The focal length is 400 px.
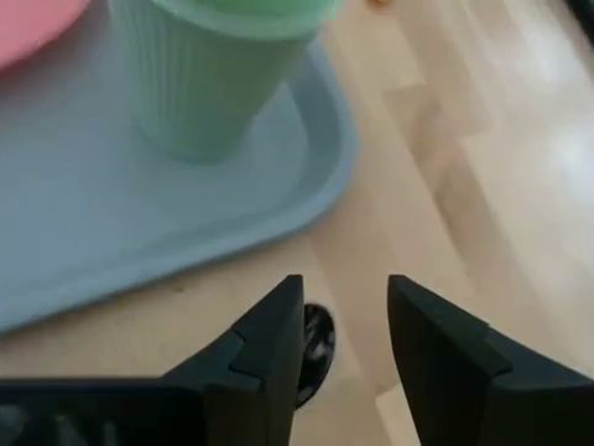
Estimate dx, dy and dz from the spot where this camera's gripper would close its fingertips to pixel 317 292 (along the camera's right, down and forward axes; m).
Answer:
(-0.006, 0.015, 0.086)

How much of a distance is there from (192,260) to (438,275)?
5.21 inches

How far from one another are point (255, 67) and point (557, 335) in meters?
0.223

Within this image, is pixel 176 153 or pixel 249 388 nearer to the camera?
pixel 249 388

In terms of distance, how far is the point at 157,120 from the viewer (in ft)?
0.574

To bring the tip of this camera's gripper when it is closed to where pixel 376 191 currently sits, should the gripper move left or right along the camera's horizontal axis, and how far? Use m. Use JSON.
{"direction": "right", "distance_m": 0.030}

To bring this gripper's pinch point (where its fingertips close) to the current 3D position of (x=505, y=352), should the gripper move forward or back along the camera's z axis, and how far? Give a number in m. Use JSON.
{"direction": "back", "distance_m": 0.045}

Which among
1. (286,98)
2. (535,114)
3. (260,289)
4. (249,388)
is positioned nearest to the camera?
(249,388)

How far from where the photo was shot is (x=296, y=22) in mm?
124

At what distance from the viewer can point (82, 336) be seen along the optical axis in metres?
0.164

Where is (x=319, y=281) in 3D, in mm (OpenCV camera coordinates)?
(11, 29, 198)

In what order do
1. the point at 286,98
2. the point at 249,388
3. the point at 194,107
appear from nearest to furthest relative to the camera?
the point at 249,388, the point at 194,107, the point at 286,98

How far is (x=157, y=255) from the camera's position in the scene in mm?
164

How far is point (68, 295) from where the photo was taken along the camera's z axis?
146 millimetres

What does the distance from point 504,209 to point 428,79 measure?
0.347 ft

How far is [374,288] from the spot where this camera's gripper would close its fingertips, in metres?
0.100

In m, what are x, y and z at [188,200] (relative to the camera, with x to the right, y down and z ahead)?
(-0.051, -0.011, 0.192)

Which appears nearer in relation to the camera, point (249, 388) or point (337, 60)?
point (249, 388)

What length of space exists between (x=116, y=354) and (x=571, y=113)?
36.6 centimetres

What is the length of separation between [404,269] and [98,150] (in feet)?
0.531

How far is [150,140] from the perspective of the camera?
195 millimetres

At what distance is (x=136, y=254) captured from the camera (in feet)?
0.572

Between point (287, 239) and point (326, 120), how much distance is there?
8.0 centimetres

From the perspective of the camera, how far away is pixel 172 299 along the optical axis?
0.586 ft

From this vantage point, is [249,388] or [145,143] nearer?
[249,388]

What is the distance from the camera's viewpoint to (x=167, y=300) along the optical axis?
178mm

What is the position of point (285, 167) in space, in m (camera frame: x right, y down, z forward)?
(-0.006, -0.030, 0.217)
